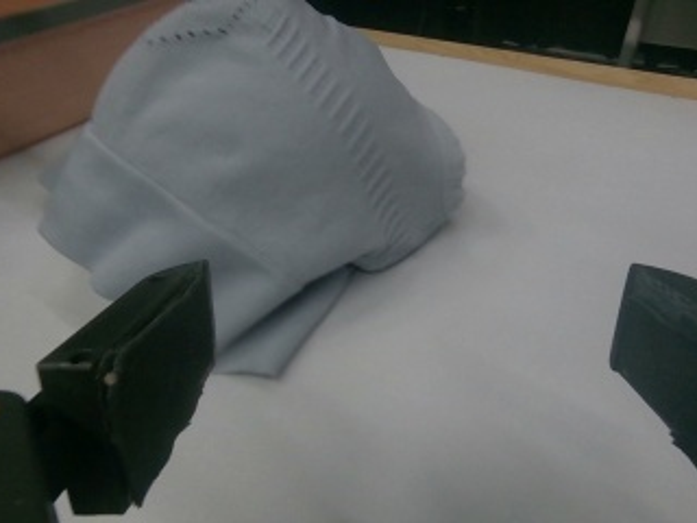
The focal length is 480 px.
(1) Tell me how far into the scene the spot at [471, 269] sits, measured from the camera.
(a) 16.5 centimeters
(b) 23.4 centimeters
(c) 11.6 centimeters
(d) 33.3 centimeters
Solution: (b)
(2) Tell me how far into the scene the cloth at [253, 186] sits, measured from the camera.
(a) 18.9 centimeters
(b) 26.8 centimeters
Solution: (a)
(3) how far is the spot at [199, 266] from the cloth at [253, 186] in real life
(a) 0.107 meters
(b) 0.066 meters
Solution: (a)
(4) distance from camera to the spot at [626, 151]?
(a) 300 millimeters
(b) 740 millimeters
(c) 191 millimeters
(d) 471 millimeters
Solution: (a)
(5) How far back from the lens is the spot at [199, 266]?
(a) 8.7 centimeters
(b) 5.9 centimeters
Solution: (a)
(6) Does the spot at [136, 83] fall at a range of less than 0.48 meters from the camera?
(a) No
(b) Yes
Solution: (b)
